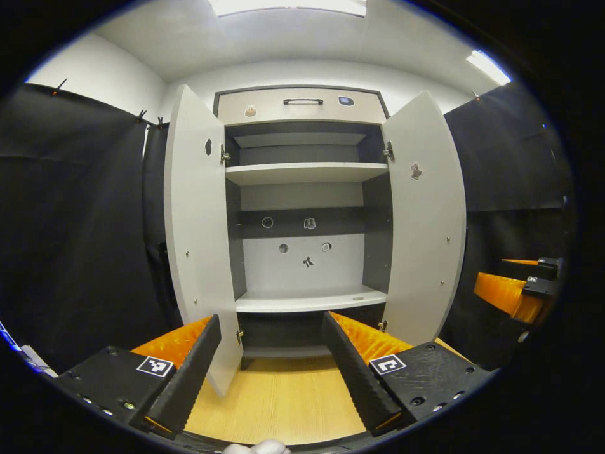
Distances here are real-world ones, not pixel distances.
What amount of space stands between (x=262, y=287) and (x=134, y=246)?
26.87 inches

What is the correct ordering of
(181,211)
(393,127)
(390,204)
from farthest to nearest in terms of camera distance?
(390,204)
(393,127)
(181,211)

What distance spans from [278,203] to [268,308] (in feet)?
1.268

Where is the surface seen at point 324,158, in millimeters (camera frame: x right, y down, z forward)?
(84, -272, 676)

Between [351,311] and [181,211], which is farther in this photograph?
[351,311]

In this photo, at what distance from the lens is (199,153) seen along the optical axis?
1.005 ft

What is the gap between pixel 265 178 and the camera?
0.550m

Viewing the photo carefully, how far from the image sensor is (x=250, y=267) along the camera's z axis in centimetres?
68.1

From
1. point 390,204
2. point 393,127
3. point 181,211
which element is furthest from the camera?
point 390,204

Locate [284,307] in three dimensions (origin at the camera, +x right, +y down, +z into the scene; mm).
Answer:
(-41, 240, 494)

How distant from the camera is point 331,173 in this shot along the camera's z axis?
51.8cm

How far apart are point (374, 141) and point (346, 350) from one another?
1.904ft

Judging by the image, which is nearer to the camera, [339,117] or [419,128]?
[419,128]

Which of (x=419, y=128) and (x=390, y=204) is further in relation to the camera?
(x=390, y=204)

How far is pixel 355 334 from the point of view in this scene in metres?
0.111

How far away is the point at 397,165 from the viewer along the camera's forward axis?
16.77 inches

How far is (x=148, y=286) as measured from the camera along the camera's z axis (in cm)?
78.5

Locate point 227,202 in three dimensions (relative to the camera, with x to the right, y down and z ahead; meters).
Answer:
(-0.197, -0.076, 0.508)

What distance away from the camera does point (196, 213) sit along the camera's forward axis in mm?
305

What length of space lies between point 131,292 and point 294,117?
3.486ft

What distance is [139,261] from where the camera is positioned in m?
0.751

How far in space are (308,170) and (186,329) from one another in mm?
450

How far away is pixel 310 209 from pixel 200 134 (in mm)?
465
